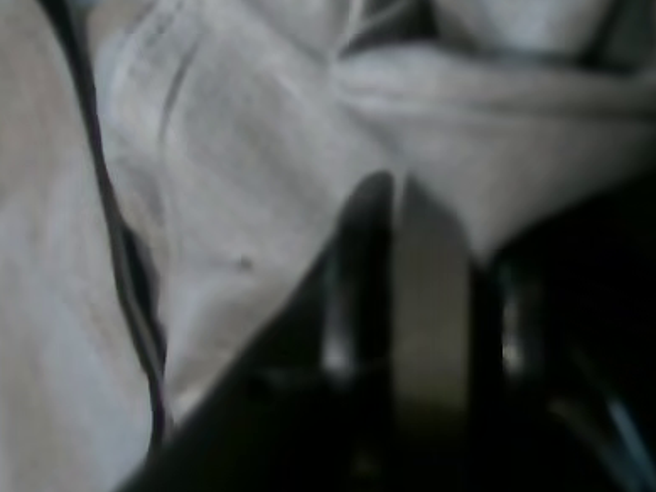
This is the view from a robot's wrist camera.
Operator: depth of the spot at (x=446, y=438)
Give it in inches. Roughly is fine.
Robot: 4 inches
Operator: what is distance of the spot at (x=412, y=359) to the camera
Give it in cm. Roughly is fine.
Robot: 9 centimeters
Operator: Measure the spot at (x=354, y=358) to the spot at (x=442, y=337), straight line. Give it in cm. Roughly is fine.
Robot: 1 centimeter
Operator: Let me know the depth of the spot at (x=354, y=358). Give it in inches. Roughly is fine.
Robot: 3 inches
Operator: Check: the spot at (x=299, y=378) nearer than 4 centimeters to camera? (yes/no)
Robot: No
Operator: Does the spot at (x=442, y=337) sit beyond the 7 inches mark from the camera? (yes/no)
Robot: No
